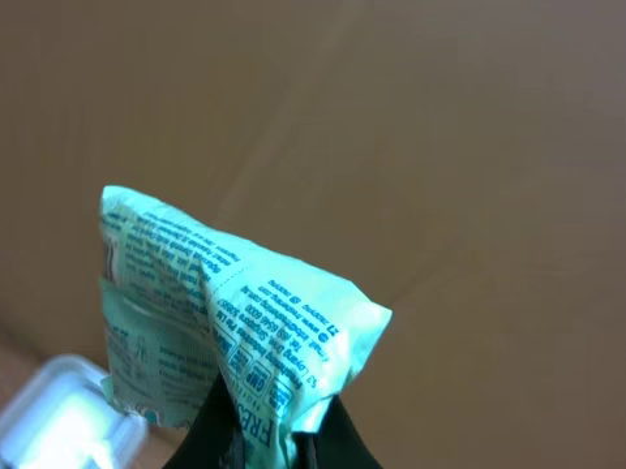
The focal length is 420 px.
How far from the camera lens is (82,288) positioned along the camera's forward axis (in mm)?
384

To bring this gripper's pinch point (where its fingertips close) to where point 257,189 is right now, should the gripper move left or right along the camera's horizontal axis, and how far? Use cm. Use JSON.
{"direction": "left", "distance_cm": 3.3}

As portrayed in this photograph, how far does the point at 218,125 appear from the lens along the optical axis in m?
0.280

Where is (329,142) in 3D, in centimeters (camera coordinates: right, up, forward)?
(1.0, 5.8, 27.0)

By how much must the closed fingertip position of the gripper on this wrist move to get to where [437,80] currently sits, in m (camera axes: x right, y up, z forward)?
(0.075, 0.120, 0.144)

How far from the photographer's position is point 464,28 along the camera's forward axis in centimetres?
22.3

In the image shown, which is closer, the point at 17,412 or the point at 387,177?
the point at 387,177

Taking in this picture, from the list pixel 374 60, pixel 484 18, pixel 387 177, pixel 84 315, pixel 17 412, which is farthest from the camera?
pixel 84 315

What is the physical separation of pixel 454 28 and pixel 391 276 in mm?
163

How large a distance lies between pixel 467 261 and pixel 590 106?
0.369 ft

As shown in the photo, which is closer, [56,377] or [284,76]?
[284,76]

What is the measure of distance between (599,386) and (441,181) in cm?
19.7

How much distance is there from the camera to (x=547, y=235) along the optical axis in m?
0.269

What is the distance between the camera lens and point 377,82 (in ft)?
0.808

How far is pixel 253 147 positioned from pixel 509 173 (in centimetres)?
15.9

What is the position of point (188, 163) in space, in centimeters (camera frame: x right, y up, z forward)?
(-9.0, 5.1, 29.9)

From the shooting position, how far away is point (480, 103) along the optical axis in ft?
0.787

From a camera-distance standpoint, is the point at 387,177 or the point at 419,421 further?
the point at 419,421

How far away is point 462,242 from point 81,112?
284 mm

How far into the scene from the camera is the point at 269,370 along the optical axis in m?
0.072

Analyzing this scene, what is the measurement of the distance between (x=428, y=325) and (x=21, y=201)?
35.4cm

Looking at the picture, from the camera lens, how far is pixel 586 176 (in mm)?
247

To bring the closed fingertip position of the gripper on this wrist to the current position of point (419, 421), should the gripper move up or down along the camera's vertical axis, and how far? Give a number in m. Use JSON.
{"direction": "down", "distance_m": 0.128}

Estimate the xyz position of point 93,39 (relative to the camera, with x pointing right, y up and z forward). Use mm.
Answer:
(-146, 130, 270)

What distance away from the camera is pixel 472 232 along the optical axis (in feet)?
0.914

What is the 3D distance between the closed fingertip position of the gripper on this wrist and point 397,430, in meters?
0.330

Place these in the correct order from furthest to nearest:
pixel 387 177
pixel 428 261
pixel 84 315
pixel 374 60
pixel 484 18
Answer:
pixel 84 315, pixel 428 261, pixel 387 177, pixel 374 60, pixel 484 18
